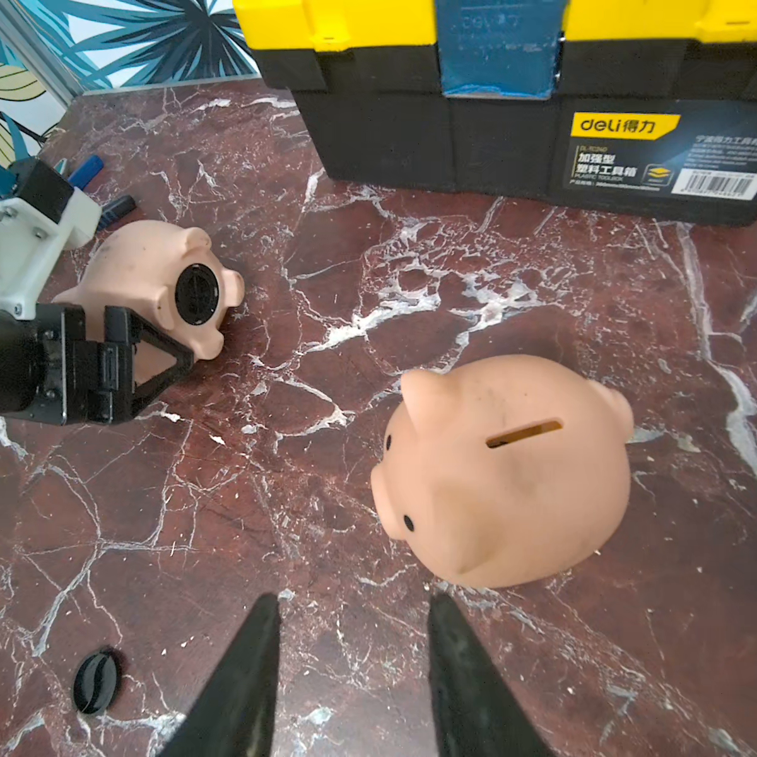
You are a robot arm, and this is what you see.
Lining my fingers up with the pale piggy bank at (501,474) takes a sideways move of 2.4 in right.
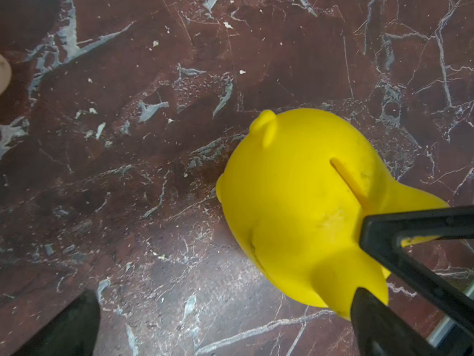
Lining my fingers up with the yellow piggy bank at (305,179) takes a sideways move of 1.6 in right.
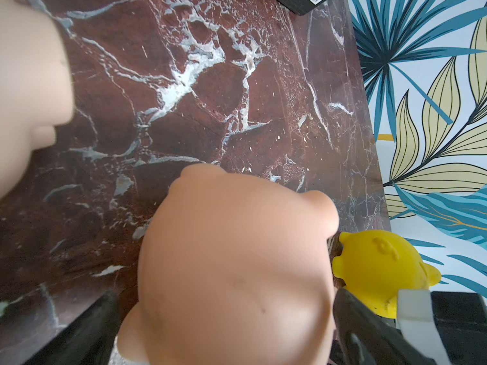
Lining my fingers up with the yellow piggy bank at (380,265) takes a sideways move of 7.9 in right.
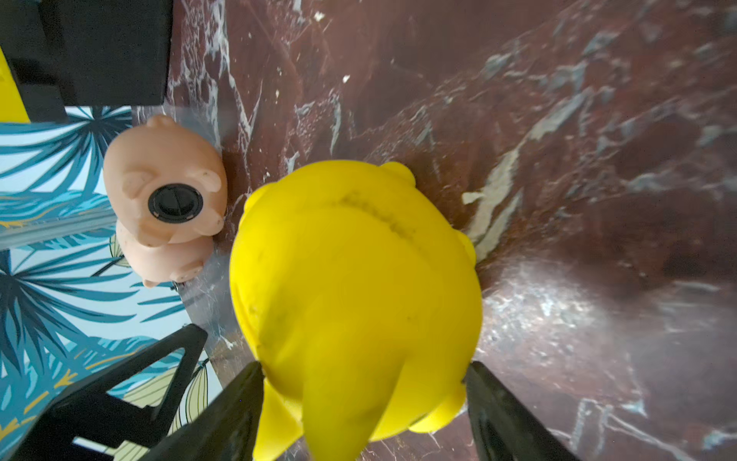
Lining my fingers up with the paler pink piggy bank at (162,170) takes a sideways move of 7.0 in left.
